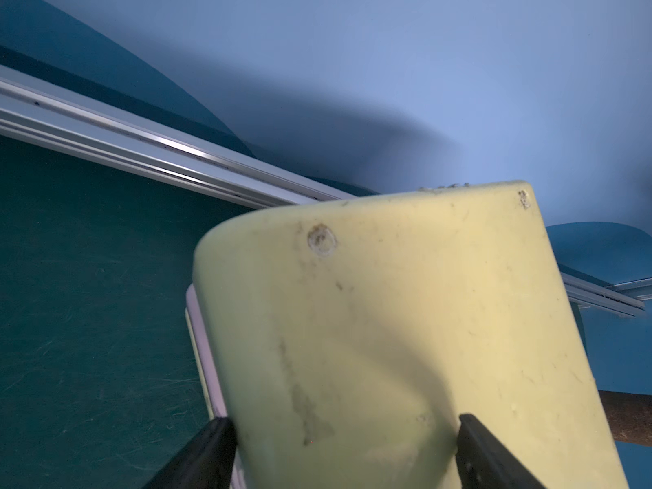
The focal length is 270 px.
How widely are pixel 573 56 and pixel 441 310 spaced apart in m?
0.200

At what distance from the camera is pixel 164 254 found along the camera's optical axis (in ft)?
0.881

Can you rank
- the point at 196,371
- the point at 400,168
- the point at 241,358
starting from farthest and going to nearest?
the point at 400,168 → the point at 196,371 → the point at 241,358

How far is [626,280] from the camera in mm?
527

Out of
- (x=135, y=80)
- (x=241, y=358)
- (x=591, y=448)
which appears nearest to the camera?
(x=241, y=358)

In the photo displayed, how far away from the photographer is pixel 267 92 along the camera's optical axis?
0.750ft

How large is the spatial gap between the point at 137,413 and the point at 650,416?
532 mm

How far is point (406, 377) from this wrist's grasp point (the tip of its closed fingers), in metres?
0.023

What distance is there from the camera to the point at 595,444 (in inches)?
4.84

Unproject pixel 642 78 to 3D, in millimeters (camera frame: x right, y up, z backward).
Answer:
(224, 110, -180)

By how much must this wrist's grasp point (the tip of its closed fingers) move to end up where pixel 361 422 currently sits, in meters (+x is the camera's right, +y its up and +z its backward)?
(0.003, 0.003, 0.014)

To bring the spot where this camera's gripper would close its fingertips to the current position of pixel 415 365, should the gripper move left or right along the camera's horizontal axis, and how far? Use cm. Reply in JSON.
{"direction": "right", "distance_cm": 2.3}

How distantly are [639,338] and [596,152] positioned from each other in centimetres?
58.1

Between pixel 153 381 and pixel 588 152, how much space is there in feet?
1.438

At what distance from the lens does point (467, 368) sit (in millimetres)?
100

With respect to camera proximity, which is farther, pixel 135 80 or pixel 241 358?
pixel 135 80

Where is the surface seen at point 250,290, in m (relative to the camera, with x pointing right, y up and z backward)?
(-0.021, -0.012, -0.079)

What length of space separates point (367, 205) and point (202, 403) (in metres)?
0.247

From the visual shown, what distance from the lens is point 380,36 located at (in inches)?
7.08

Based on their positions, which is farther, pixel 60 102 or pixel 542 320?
pixel 60 102

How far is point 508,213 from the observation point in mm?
135

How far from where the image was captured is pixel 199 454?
7.4 centimetres

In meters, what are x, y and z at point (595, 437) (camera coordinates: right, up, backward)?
(0.135, -0.090, -0.124)

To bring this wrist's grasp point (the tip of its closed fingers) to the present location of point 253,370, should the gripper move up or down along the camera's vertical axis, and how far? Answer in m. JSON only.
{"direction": "up", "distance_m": 0.020}

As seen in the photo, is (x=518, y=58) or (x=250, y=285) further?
(x=518, y=58)

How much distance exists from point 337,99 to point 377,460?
22.6 cm

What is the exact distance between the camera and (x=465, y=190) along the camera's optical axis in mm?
125
